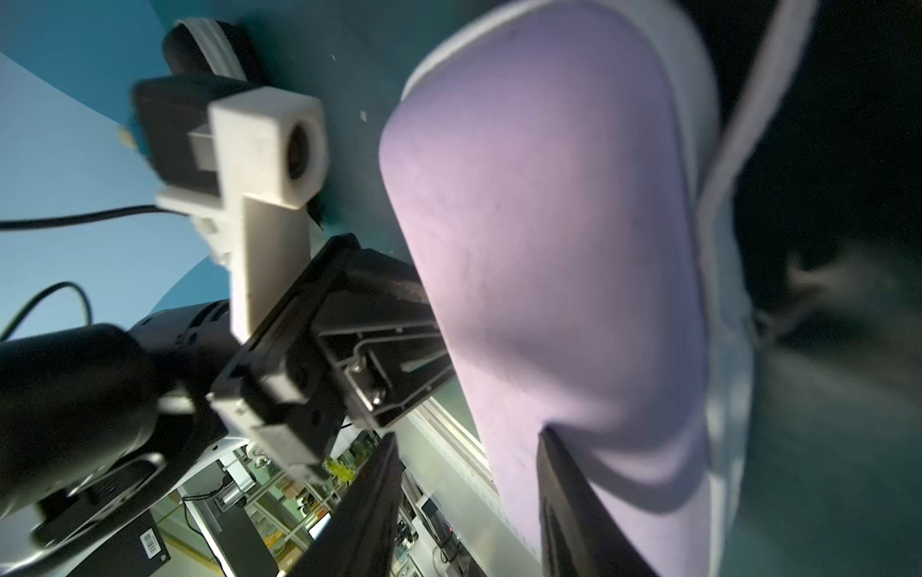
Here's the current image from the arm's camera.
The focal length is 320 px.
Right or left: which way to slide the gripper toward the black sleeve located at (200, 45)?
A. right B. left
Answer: B
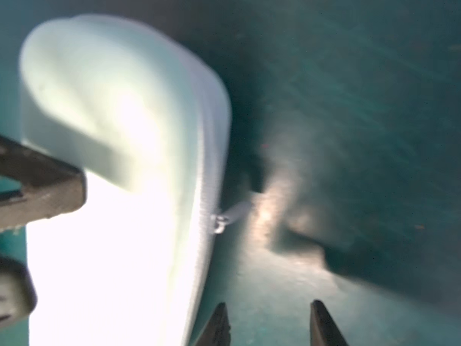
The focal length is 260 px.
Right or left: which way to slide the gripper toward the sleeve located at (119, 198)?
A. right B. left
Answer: B
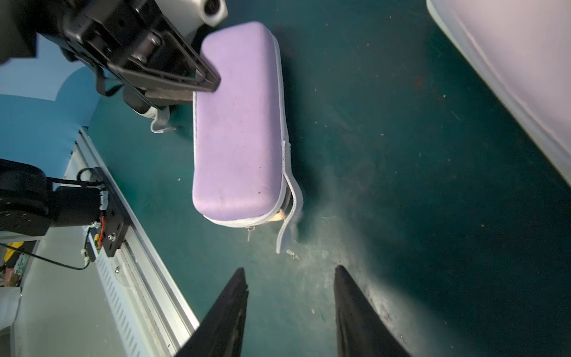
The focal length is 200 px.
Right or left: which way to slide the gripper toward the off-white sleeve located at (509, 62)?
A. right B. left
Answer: A
